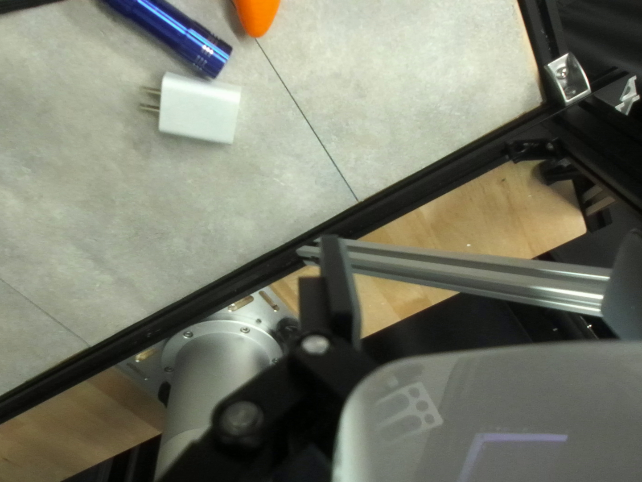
<question>Give me the direct distance from pixel 475,243 to pixel 314,114. Give it in centimetres. Reply in plain English.</question>
<answer>Pixel 475,243 and pixel 314,114 are 19.5 cm apart.</answer>
<question>Pixel 99,222 further away than pixel 367,409? Answer yes or no.</question>
<answer>Yes</answer>
<question>Measure how far pixel 237,64 and pixel 428,334 are from each other. Give it in centimetres. Reply in plain English.</question>
<answer>The straight-line distance between pixel 237,64 and pixel 428,334 is 38.0 cm.</answer>
<question>Find the distance between pixel 428,334 and the camera. Give it in centimetres. Reply in plain English.</question>
<answer>The distance from the camera to pixel 428,334 is 57.0 cm.</answer>
<question>Depth-wise, pixel 237,64 or pixel 475,243: which comes first? Reply in plain English.</question>
<answer>Of the two, pixel 237,64 and pixel 475,243, the one nearest the camera is pixel 237,64.</answer>
<question>Estimate the camera's range to pixel 196,312. Give it in centimetres. Reply in plain English.</question>
<answer>Pixel 196,312 lies at roughly 45.8 cm from the camera.</answer>
<question>dist pixel 367,409 to pixel 196,312? Give it in centimetres. Reply in plain English.</question>
<answer>The vector from pixel 367,409 to pixel 196,312 has a length of 40.5 cm.</answer>
